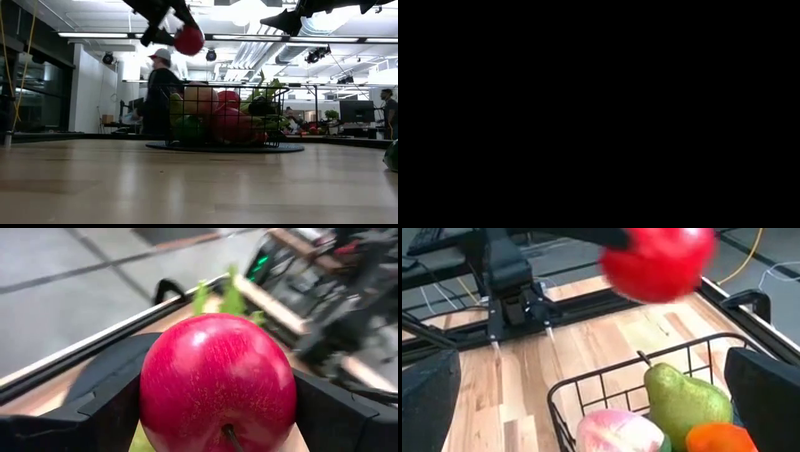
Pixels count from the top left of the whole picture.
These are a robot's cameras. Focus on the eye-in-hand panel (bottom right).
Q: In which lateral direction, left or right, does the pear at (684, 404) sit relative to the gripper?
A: right
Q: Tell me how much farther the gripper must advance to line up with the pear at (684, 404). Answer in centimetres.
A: 19.4
